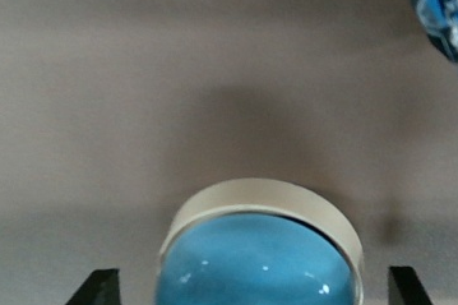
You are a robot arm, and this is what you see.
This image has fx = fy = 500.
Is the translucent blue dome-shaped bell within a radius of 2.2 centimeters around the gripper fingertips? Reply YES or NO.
NO.

